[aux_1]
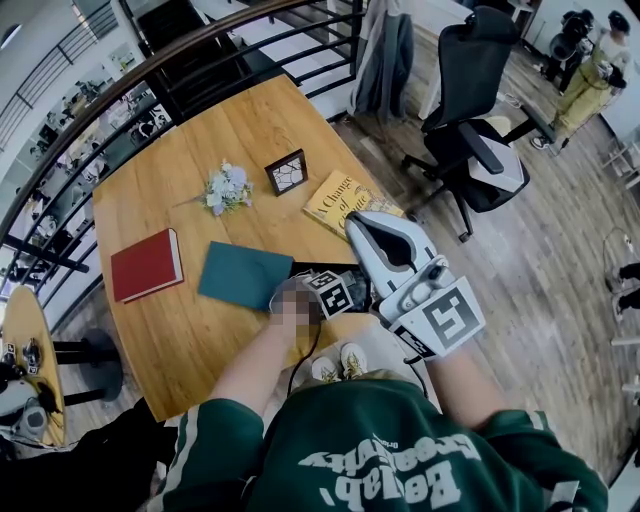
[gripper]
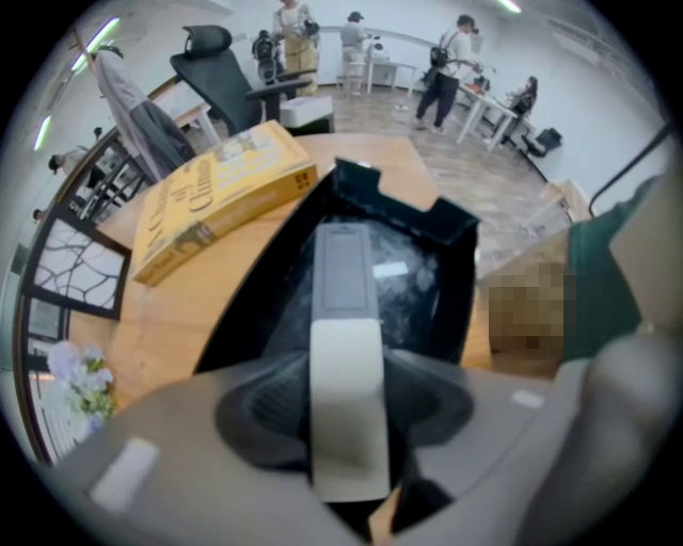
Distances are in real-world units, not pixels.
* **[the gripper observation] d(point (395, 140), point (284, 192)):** 8.0 inches
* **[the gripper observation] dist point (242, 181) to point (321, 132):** 29.0 inches
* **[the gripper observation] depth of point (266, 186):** 5.1 inches
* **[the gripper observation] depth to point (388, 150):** 7.7 inches
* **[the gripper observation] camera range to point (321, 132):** 23.8 inches
